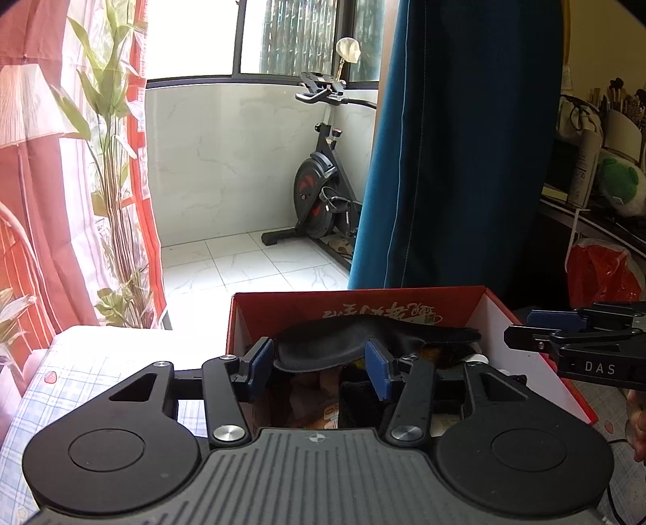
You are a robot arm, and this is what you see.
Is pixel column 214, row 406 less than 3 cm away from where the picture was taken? No.
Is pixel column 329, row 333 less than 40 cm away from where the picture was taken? Yes.
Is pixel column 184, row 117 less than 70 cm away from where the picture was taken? No.
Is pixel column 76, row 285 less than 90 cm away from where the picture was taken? Yes.
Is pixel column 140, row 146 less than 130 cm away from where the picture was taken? Yes.
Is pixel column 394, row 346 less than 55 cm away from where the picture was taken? Yes.
